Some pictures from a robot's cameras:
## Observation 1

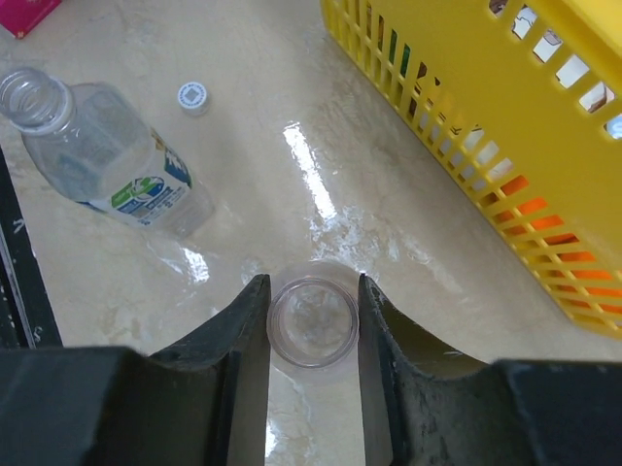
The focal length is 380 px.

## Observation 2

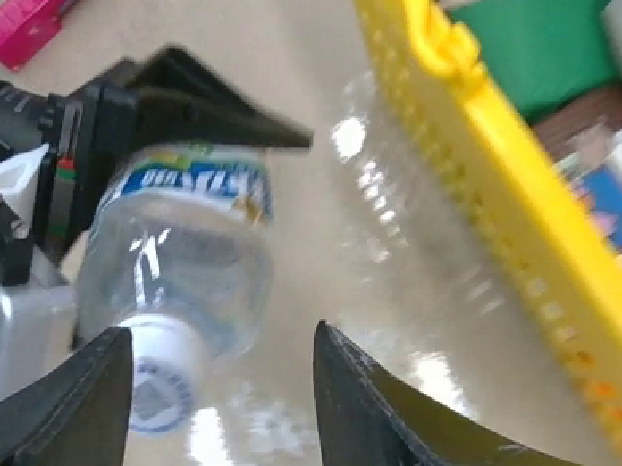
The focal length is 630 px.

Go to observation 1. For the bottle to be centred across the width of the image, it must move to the right.
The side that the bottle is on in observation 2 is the left.
